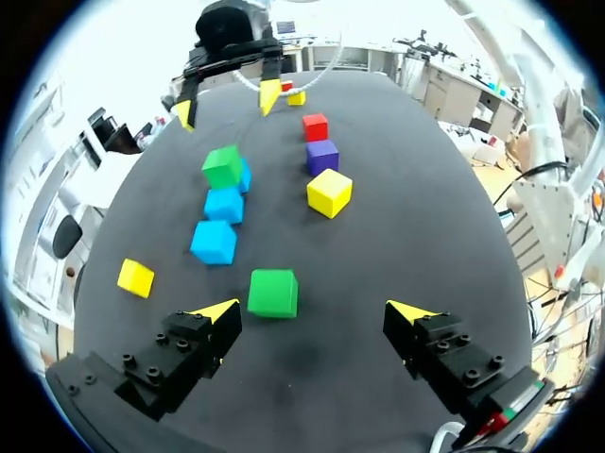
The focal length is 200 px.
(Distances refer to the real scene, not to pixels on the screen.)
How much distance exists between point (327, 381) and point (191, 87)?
1.102 ft

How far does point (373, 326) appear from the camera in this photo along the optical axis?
0.14 m

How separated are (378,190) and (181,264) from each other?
235 mm

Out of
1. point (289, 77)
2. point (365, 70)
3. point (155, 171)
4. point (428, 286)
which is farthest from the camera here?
point (365, 70)

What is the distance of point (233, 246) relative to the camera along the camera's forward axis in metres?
0.18

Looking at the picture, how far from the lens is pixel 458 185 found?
0.705 ft

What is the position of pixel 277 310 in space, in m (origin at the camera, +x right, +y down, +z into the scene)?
(-0.023, 0.054, 0.127)

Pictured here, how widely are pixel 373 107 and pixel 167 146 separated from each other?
454 millimetres

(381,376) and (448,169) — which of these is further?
(448,169)

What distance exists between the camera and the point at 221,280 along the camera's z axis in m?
0.17

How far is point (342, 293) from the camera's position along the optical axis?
15.7 cm

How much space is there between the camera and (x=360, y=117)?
313mm

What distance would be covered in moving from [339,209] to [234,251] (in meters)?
0.11

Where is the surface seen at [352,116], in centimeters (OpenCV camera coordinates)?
(7.4, -20.8, 31.5)

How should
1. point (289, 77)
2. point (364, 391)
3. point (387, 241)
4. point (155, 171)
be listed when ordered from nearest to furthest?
point (364, 391), point (387, 241), point (155, 171), point (289, 77)

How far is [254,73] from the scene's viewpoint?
2106mm

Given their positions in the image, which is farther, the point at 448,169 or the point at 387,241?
the point at 448,169

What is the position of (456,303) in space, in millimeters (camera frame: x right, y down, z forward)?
(133, 67, 139)

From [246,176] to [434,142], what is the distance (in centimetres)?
30.5

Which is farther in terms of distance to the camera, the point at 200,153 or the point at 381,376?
the point at 200,153

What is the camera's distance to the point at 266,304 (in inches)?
5.06

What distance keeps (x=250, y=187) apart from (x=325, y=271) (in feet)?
0.45

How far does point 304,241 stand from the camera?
18.5cm
